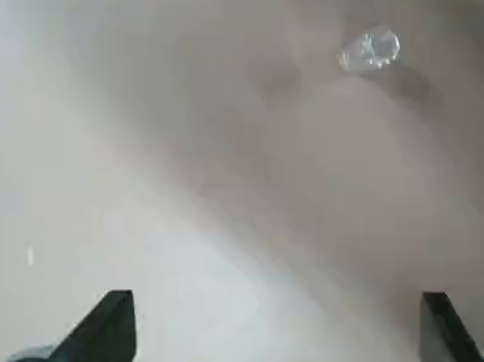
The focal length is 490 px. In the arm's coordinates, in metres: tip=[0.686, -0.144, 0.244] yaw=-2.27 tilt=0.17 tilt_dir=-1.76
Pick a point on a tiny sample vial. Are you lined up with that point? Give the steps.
Tiny sample vial: at (370, 50)
Spot straight below the gripper: (257, 190)
Error right in the image ≈ 0.094 m
Error up in the image ≈ 0.114 m
Image right, in the arm's axes = (cos(yaw), sin(yaw)) = (cos(-2.27), sin(-2.27)) = (-0.644, -0.765)
Image up, in the arm's axes = (-sin(yaw), cos(yaw)) = (0.765, -0.644)
Move = error right × image right + error up × image up = 0.094 × (-0.644, -0.765) + 0.114 × (0.765, -0.644) = (0.027, -0.145) m
Target = tip + move = (0.686, -0.144) + (0.027, -0.145) = (0.713, -0.289) m
Distance to move = √(0.027² + (-0.145)²) = 0.147 m
Lined up (within 0.02 m)? 0.147 ≥ 0.02, so no
